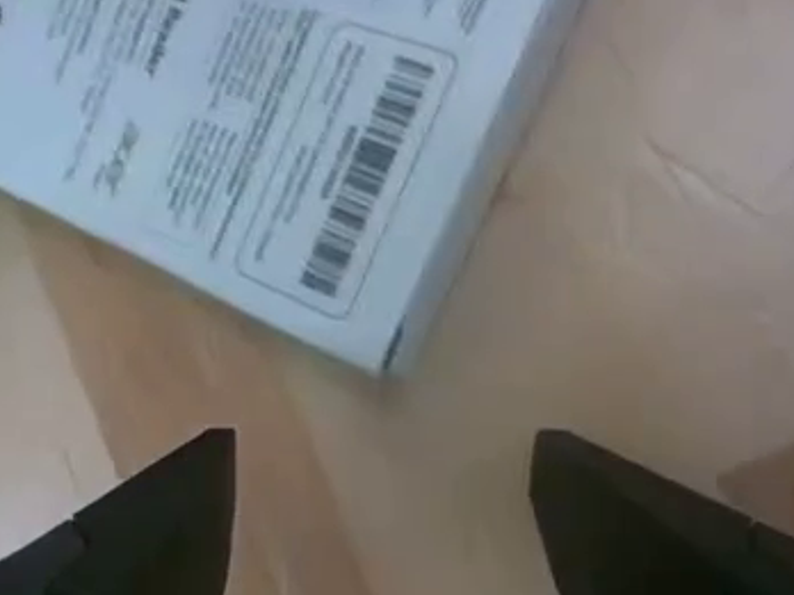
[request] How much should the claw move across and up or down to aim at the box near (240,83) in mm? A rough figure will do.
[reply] Left 23 mm and up 51 mm
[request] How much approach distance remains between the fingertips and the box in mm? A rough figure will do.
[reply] 31 mm
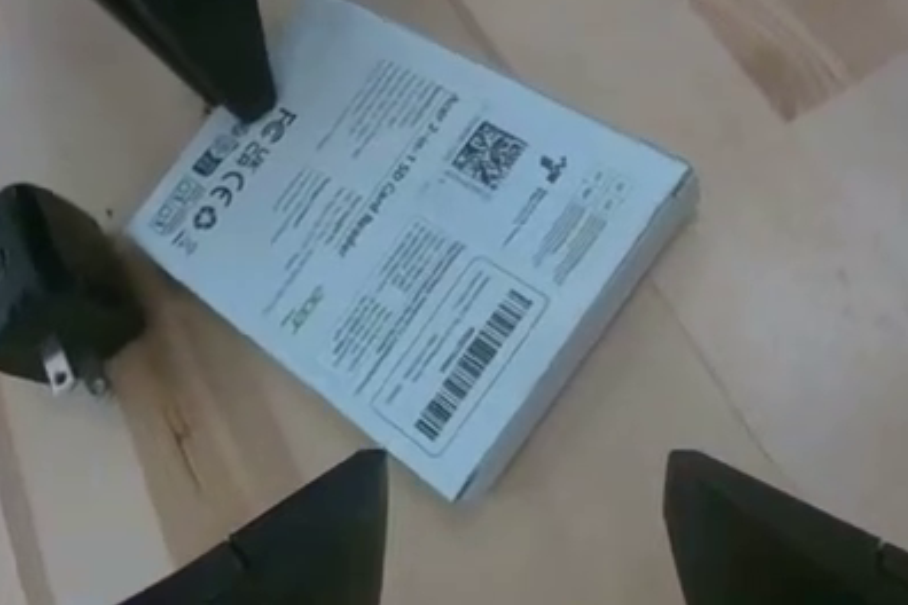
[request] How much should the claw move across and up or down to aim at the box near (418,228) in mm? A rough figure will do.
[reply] Left 20 mm and up 22 mm
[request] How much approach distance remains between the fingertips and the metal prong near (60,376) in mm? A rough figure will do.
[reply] 75 mm
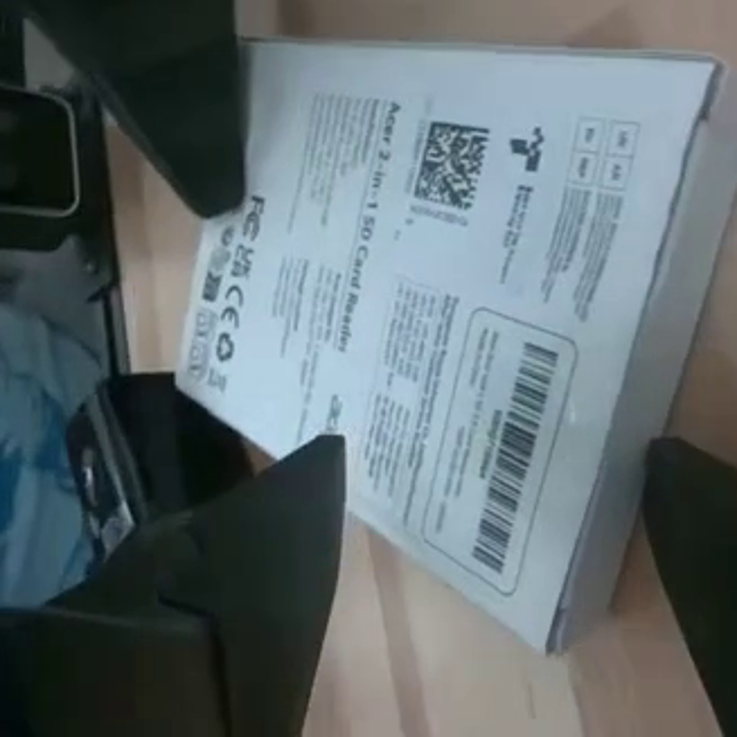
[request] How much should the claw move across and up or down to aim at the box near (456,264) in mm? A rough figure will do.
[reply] Left 6 mm and up 26 mm
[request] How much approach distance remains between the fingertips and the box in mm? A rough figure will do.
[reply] 16 mm
